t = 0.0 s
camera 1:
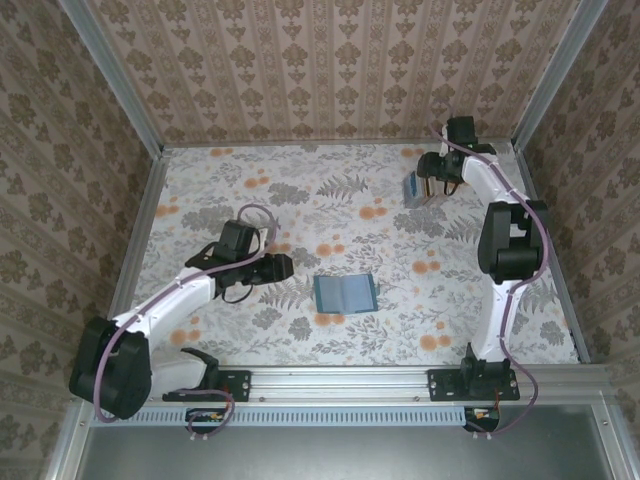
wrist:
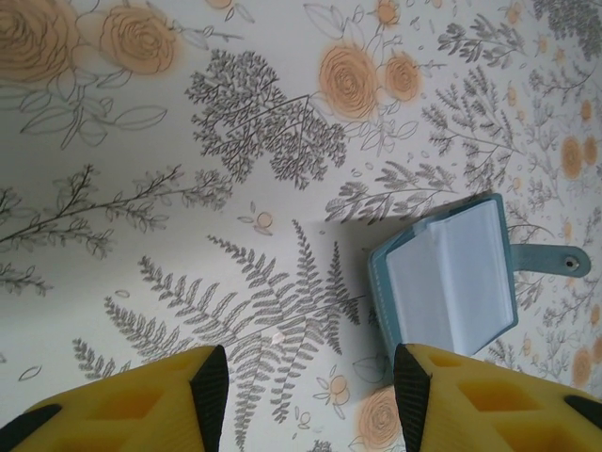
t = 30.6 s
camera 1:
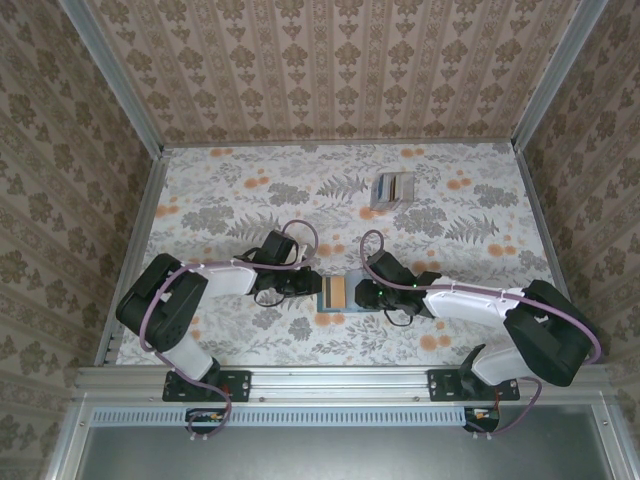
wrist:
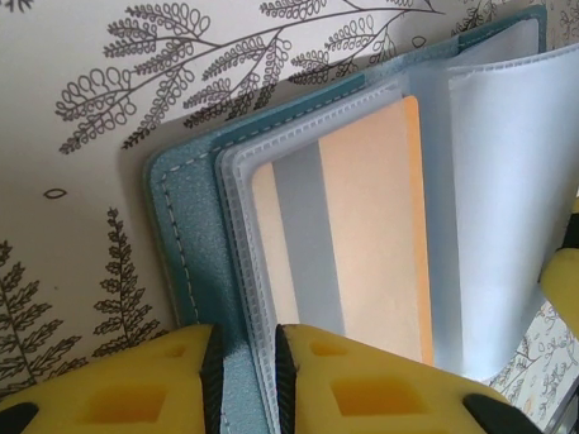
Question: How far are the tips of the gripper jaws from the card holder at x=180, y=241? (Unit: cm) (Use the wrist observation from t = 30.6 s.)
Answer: 2.5cm

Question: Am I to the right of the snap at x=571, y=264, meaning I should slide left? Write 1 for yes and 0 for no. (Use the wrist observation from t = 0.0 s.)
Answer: 0

